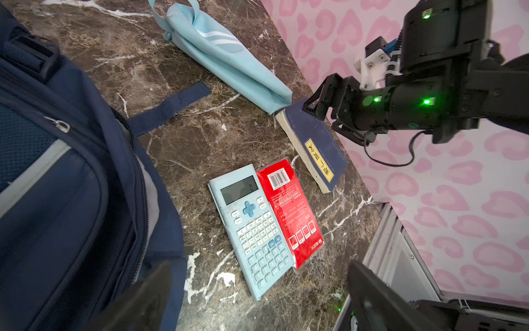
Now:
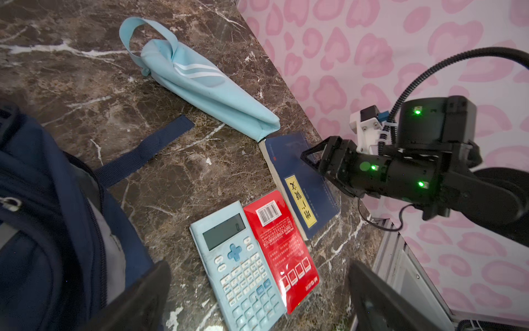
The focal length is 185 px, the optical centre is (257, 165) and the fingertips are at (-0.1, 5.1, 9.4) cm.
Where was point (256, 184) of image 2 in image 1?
[267, 154]
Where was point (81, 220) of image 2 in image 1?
[123, 150]
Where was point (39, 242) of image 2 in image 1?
[88, 160]
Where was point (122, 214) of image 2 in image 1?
[148, 160]
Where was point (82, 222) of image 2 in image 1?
[124, 151]
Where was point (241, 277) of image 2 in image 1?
[255, 230]
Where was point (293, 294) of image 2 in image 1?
[300, 251]
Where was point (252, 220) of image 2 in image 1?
[264, 183]
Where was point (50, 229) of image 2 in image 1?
[95, 154]
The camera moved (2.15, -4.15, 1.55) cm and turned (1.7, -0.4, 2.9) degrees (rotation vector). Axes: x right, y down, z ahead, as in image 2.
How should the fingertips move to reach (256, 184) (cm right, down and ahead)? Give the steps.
Match in image 1: (267, 154)
Lens distortion: small, but non-square pixels can throw off triangulation
Estimated depth ≈ 33.1 cm
Right of the camera ≈ -0.3 cm
Down from the camera ≈ 3.2 cm
Offset = (right, down, depth) − fingertips = (-0.3, 3.2, 33.1) − (-0.1, 5.1, 9.4) = (-0.2, -1.9, 23.7) cm
Is that point where the fingertips would close? no
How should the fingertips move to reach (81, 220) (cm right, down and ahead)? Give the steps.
Match in image 1: (123, 150)
Lens distortion: small, but non-square pixels can throw off triangulation
Estimated depth ≈ 13.9 cm
Right of the camera ≈ -13.2 cm
Down from the camera ≈ 3.9 cm
Offset = (right, down, depth) − fingertips = (-13.2, 3.9, 13.9) − (-0.1, 5.1, 9.4) = (-13.1, -1.2, 4.5) cm
Is that point where the fingertips would close? no
